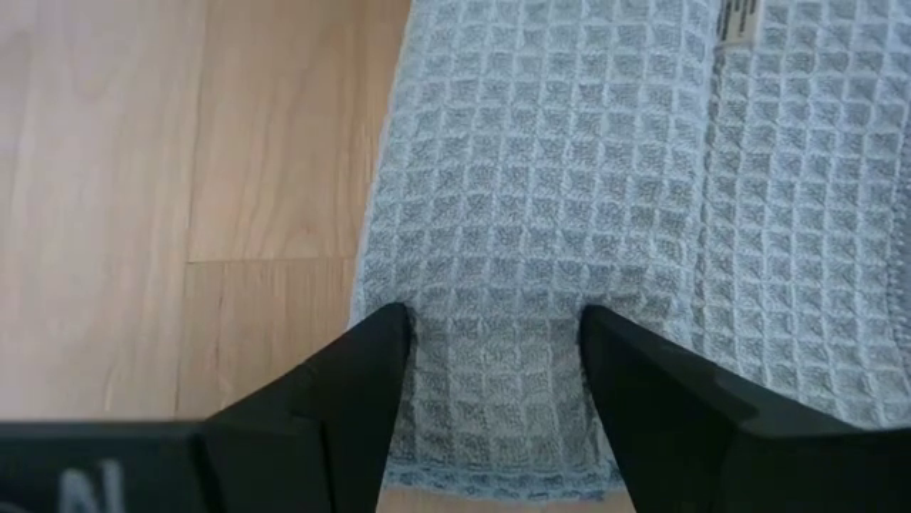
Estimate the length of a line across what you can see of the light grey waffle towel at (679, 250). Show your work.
Real size ≈ 14.2 cm
Endpoints: (360, 250), (897, 250)
Apparent size = 897 − 360 = 537 px
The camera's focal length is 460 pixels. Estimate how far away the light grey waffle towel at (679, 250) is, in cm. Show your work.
Depth = focal length × real size / apparent size = 460 × 14.2 / 537 = 12.2 cm
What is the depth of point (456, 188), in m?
0.115
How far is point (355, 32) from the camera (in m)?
0.127
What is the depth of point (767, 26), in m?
0.129
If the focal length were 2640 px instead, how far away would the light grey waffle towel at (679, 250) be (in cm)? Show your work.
Depth = focal length × real size / apparent size = 2640 × 14.2 / 537 = 69.8 cm
